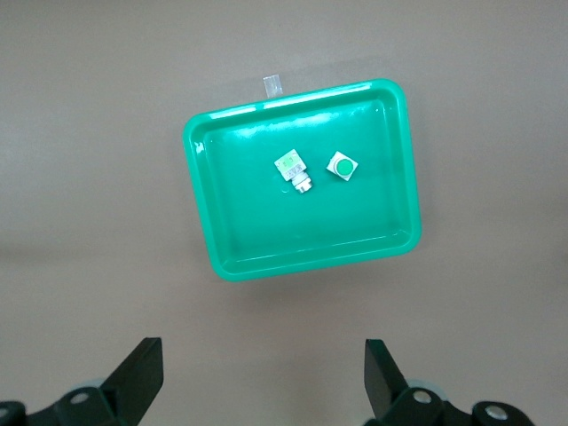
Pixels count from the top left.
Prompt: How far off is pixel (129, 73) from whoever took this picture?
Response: 51.9 cm

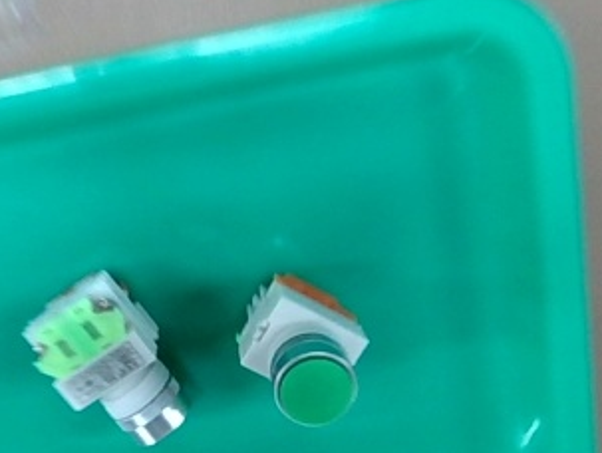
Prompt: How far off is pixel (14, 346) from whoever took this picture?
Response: 30.0 cm

